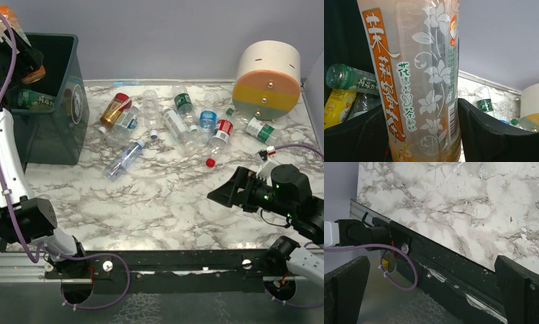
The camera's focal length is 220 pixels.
fingertip plane to the black rail seen at (x=452, y=271) (inches)	5.5
hand lateral shift for the black rail seen at (x=452, y=271) (inches)	1.3 to the right
